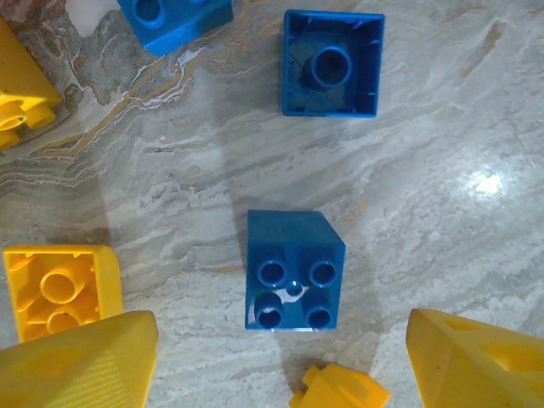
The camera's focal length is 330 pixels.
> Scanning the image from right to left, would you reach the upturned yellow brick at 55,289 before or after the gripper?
After
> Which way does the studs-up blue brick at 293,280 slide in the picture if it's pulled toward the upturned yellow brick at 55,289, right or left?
Left
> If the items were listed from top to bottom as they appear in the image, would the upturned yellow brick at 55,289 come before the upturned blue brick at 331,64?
No
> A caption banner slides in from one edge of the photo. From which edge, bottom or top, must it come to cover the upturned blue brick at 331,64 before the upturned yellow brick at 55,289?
Top
